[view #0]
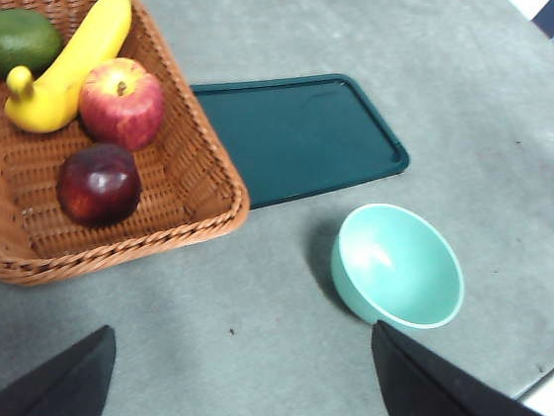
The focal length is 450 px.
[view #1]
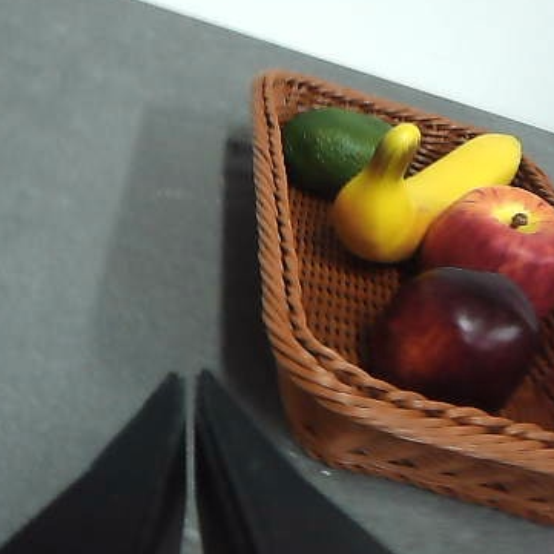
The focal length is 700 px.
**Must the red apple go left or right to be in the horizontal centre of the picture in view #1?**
left

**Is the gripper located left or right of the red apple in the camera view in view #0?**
right

